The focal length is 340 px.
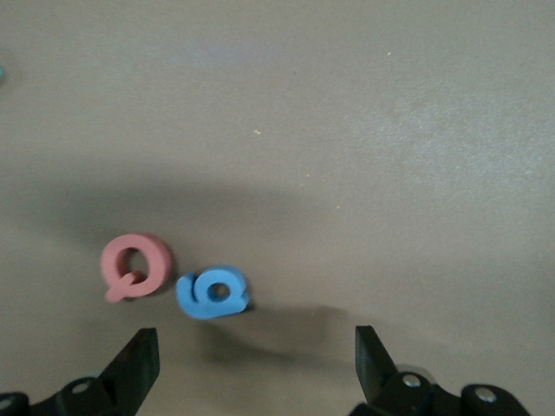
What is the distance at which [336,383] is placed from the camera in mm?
174

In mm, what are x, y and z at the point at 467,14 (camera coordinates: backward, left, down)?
(-151, -86, -89)

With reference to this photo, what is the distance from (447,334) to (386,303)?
0.114ft

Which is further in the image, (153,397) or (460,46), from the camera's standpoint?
(153,397)

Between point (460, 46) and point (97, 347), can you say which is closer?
point (460, 46)

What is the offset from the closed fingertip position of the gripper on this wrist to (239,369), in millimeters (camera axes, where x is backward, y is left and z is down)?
(-12, 10, 25)

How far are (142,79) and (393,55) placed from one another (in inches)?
4.73

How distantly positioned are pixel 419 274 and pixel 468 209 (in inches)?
1.54

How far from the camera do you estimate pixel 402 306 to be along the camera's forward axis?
167 mm

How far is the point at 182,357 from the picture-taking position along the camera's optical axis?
177 millimetres

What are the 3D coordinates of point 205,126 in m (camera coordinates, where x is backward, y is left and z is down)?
(-0.163, 0.036, -0.040)

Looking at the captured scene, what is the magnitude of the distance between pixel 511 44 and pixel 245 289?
17.0cm

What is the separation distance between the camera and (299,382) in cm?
17.6

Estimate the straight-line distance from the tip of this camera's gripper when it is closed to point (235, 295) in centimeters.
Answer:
2.1

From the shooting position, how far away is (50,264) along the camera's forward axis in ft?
0.578

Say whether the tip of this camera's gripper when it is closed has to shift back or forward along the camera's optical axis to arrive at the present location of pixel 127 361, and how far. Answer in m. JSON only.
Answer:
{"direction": "back", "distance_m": 0.044}

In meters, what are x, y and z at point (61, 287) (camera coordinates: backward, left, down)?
(-0.177, 0.116, 0.042)

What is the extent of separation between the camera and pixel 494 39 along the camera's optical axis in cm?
15.1

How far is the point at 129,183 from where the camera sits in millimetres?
169

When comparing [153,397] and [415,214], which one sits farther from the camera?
[153,397]

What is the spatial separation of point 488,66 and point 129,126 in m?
0.173

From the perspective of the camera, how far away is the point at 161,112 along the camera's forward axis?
16.4cm

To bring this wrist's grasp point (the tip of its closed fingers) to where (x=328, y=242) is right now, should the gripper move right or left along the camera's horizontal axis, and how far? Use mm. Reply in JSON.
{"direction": "right", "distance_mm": 35}

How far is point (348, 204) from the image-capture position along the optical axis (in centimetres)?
16.3

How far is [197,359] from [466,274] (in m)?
0.144
